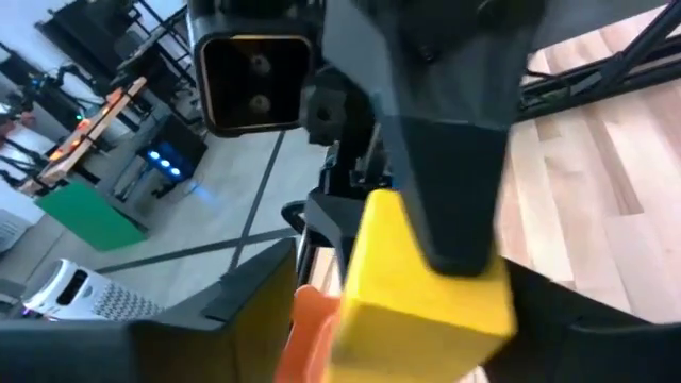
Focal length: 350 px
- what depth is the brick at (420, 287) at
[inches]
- About 2.8 in.
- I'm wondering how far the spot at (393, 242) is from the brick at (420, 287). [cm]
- About 1.2 cm.
